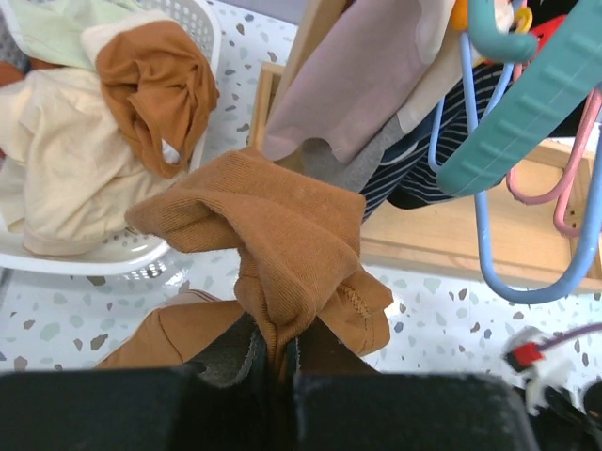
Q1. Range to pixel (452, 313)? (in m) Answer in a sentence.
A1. Seen from the camera, pixel (452, 313) lies at a depth of 0.529 m.

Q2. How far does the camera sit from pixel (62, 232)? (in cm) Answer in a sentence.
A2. Pixel (62, 232) sits 33.2 cm from the camera.

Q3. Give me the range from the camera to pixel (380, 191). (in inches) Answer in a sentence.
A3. Along the camera's viewing axis, pixel (380, 191) is 12.3 in out.

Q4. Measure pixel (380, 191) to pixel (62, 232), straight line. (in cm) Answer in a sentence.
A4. The distance from pixel (380, 191) to pixel (62, 232) is 28.9 cm.

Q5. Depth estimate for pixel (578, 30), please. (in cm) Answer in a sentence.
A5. Pixel (578, 30) has a depth from the camera of 6.4 cm.

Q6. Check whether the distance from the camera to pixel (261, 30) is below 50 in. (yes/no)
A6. Yes.

